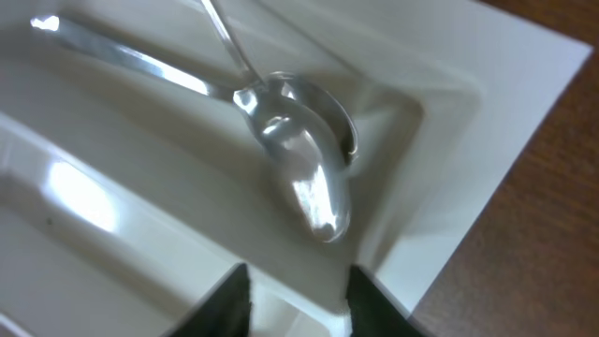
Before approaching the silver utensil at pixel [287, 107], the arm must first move 0.2 inches to the left and 1.4 inches up.
